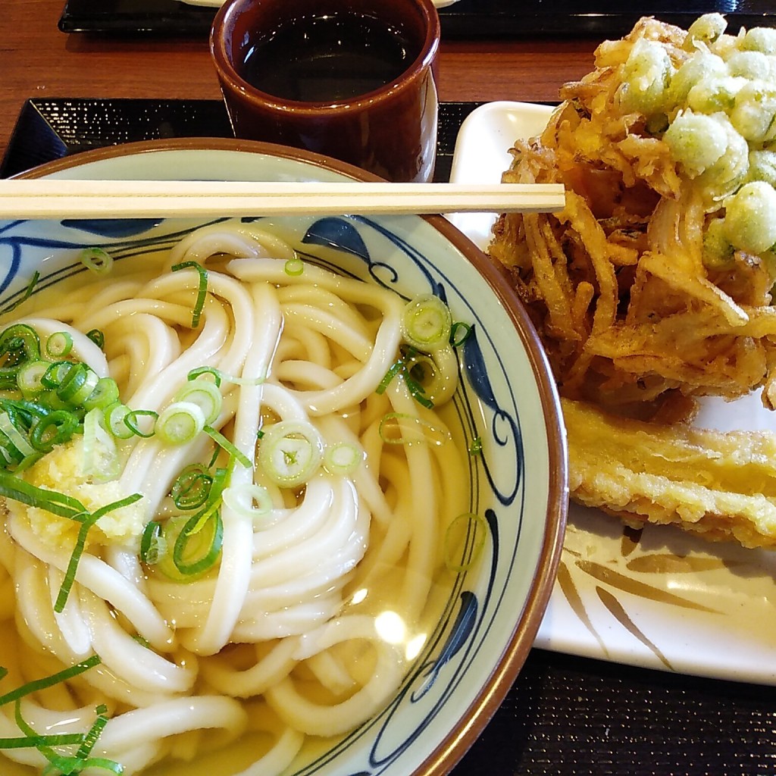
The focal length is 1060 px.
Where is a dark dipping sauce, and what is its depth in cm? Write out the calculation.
Pixel: (328, 59)
Edge pixels: (243, 68), (414, 51)
Size in the image = sqrt((414 - 243)^2 + (68 - 51)^2) = 172 px
Actual size ≈ 6.3 cm
Depth = focal length * actual size / size in the image = 1060 * 6.3 / 172 = 38.8 cm
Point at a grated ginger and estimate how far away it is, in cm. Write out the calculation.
Pixel: (88, 493)
Edge pixels: (32, 465), (137, 542)
Size in the image = sqrt((137 - 32)^2 + (542 - 465)^2) = 130 px
Actual size ≈ 3.7 cm
Depth = focal length * actual size / size in the image = 1060 * 3.7 / 130 = 30.2 cm
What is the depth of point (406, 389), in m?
0.342
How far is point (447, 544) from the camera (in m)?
0.319
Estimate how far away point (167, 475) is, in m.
0.314
